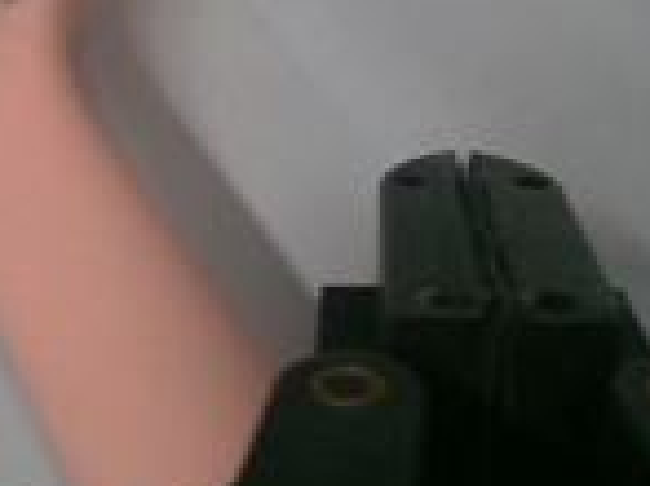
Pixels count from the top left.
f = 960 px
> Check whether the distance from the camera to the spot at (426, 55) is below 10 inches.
Yep.
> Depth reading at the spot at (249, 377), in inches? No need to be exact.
4 inches.
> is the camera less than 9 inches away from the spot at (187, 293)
Yep.
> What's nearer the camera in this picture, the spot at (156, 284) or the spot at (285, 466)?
The spot at (285, 466).
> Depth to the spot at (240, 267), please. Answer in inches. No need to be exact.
5 inches.
